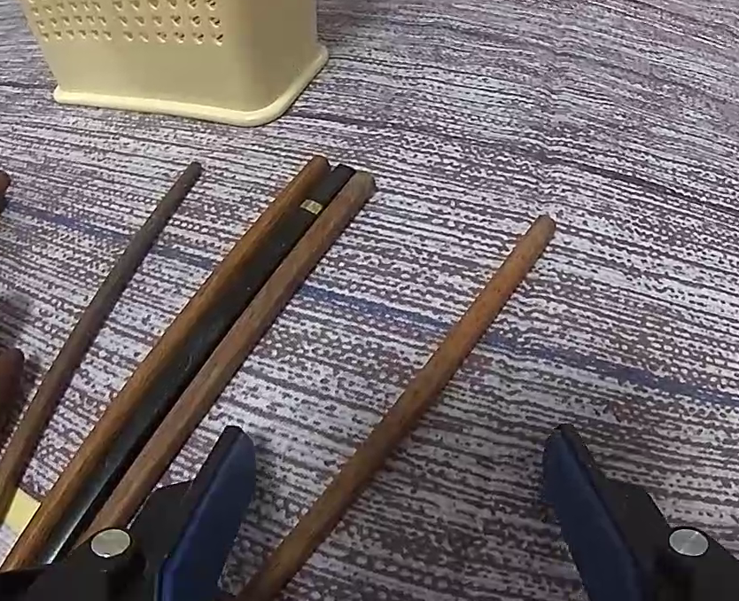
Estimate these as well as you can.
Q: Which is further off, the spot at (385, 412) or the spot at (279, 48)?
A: I'd go with the spot at (279, 48).
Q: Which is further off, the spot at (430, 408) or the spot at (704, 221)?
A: I'd go with the spot at (704, 221).
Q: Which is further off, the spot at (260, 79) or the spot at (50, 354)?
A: I'd go with the spot at (260, 79).
